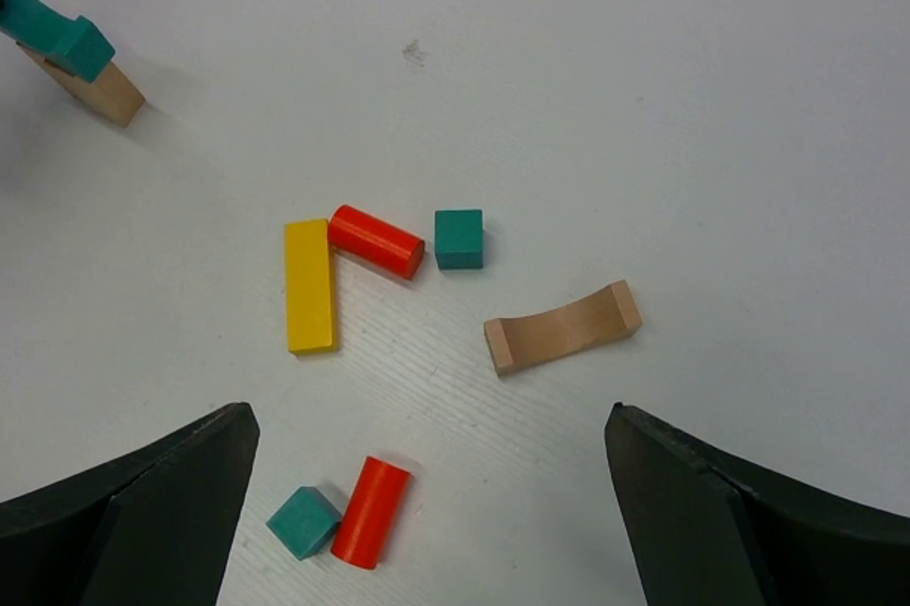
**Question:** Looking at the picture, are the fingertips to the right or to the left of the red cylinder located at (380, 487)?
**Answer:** right

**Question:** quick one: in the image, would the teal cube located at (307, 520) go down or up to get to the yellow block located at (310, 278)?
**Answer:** up

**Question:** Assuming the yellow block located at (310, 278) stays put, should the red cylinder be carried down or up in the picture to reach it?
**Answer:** up

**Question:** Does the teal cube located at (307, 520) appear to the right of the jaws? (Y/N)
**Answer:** N

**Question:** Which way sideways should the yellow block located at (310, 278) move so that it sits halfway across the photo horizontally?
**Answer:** right

